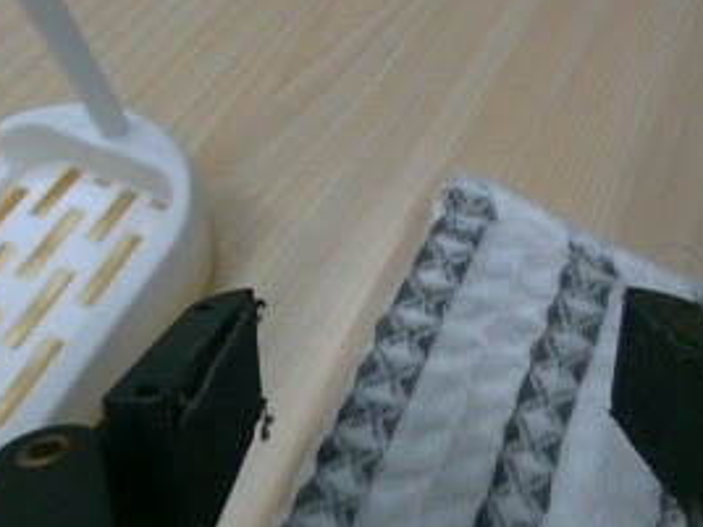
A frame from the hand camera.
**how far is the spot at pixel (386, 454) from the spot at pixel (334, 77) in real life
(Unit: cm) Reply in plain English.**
Taking depth into account, the spot at pixel (334, 77) and the spot at pixel (386, 454) are 12 centimetres apart.

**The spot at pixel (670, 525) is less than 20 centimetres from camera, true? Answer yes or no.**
yes

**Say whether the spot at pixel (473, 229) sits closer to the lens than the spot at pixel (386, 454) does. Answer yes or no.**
no

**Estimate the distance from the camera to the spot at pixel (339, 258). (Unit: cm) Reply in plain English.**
The estimated depth of the spot at pixel (339, 258) from the camera is 16 centimetres.

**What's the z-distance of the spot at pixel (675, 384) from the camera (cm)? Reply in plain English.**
In camera coordinates, the spot at pixel (675, 384) has a depth of 7 centimetres.

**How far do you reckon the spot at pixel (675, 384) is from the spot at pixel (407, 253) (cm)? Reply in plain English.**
The distance from the spot at pixel (675, 384) to the spot at pixel (407, 253) is 9 centimetres.

